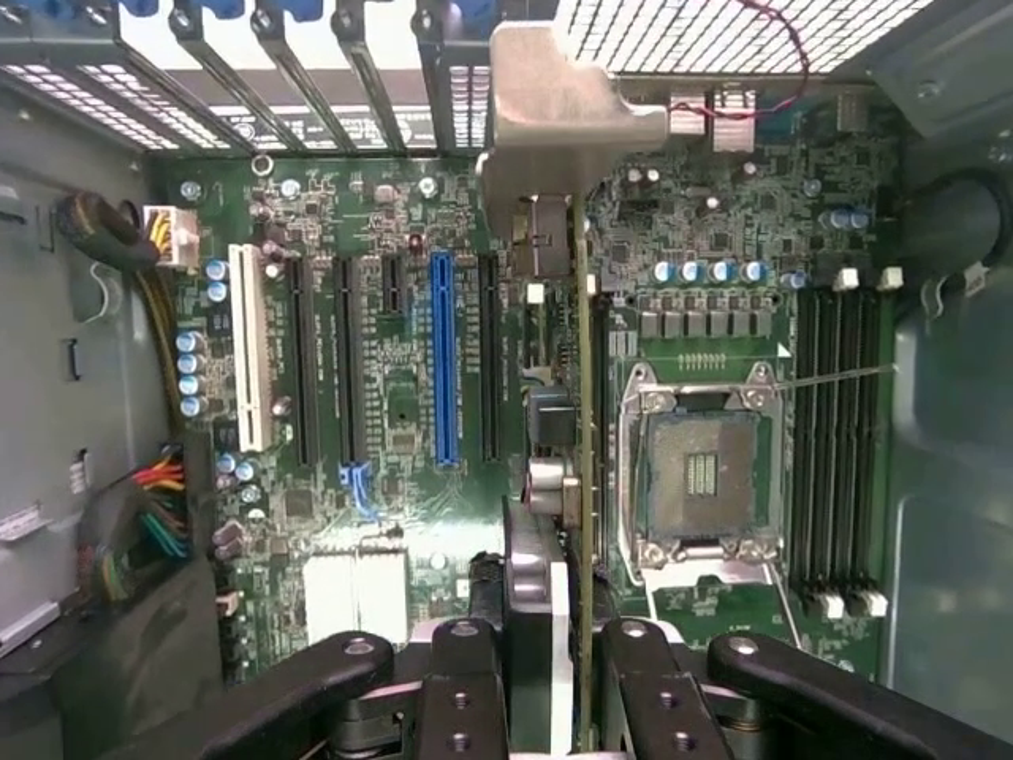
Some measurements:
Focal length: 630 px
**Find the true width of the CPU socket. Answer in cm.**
About 7.8 cm.

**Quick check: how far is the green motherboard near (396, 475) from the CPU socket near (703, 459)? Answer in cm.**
About 14.0 cm.

